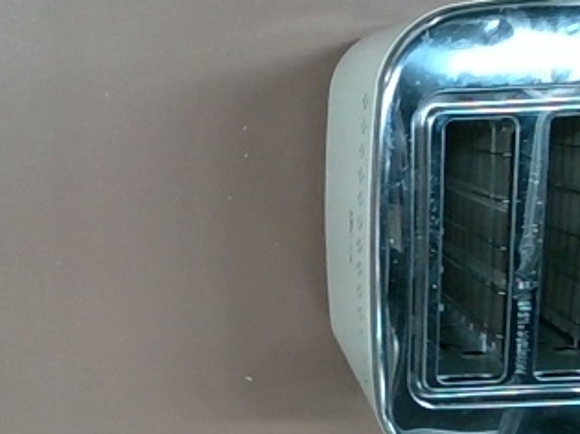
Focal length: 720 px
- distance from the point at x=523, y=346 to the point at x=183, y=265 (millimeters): 255
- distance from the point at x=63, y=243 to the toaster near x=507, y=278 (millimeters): 318
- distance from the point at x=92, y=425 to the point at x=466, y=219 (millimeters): 332
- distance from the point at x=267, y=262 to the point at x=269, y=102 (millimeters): 121
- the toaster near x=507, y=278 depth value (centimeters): 39.0
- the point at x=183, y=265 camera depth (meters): 0.542
